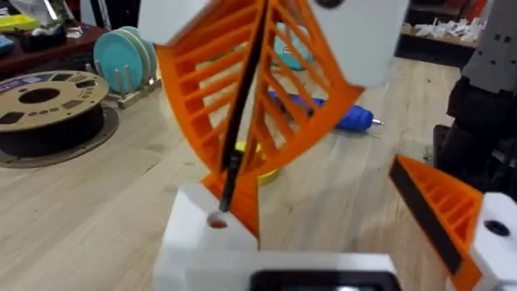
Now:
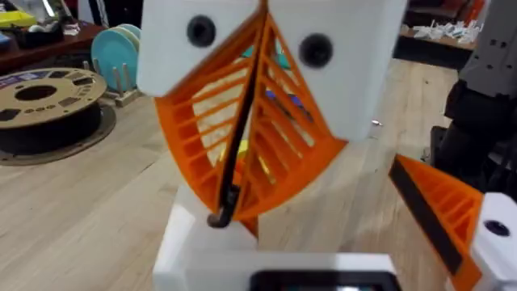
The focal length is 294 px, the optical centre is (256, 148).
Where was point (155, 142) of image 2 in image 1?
[157, 143]
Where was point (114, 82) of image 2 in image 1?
[116, 84]
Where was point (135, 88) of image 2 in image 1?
[137, 90]
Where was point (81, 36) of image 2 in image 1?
[83, 39]
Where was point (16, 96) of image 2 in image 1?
[20, 99]
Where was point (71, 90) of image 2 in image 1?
[74, 93]
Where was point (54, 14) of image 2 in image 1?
[57, 18]
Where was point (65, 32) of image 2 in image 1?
[67, 35]
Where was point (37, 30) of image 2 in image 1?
[40, 33]
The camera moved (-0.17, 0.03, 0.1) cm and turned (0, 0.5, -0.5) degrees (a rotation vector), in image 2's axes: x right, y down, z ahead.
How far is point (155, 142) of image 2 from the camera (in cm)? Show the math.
Match in image 1: (157, 143)
Lens distortion: small
Without the rotation = (157, 143) rotated by (0, -0.5, 0.5) degrees = (154, 142)
Shift in x = 154 - 155 = -1 px, too small to triangulate
Depth ~ 47.7 cm
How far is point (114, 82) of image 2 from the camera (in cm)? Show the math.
Match in image 1: (116, 84)
Lens distortion: small
Without the rotation = (116, 84) rotated by (0, -0.5, 0.5) degrees = (113, 82)
Shift in x = 113 - 114 = -1 px, too small to triangulate
Depth ~ 59.4 cm
